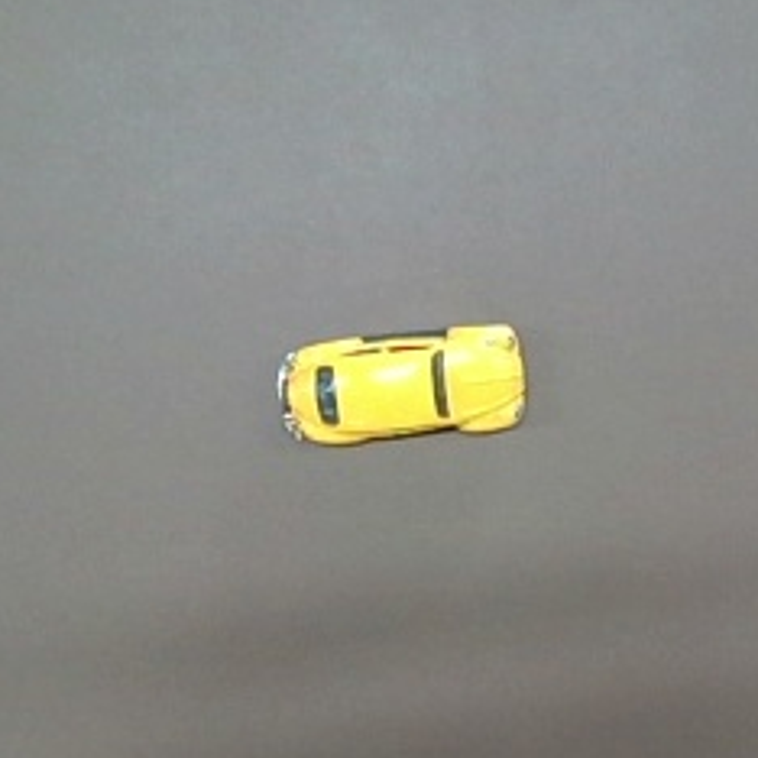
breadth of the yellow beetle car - 4cm
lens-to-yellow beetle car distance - 55cm
